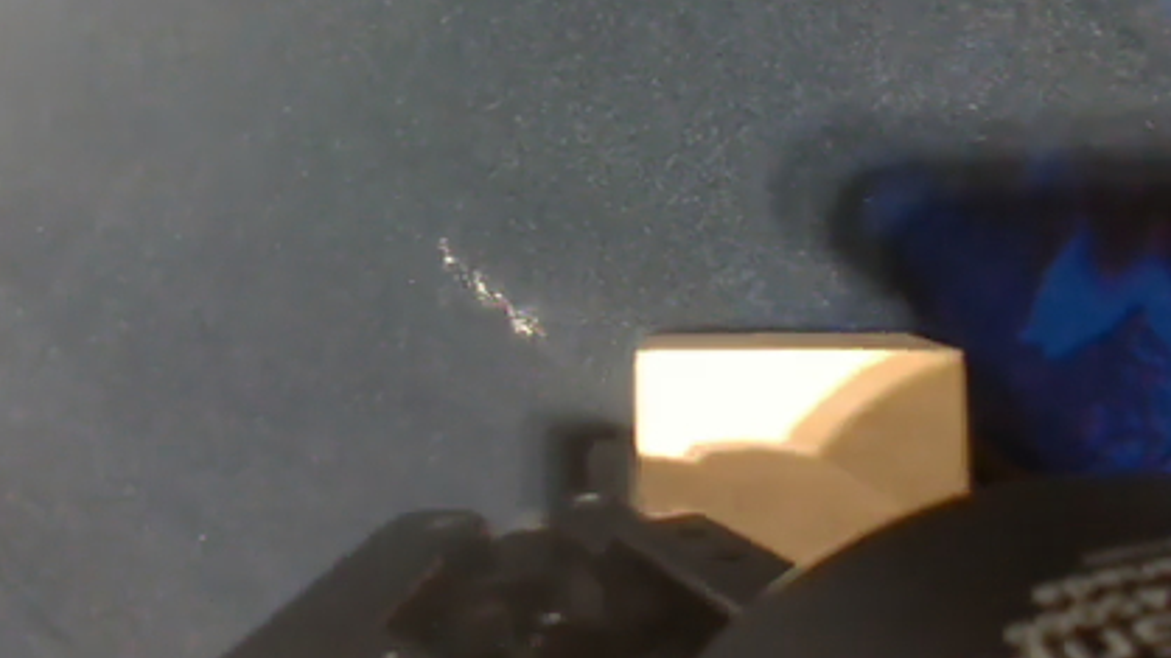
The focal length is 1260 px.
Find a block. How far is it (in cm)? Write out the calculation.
Location: (799, 427)
Opposite edges: (637, 449), (967, 449)
Size in the image = 967 - 637 = 330 px
Real size ≈ 5.1 cm
Distance = focal length · real size / size in the image = 1260 · 5.1 / 330 = 19.5 cm
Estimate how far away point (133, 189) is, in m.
0.256
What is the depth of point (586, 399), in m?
0.247
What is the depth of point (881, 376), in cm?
19.5
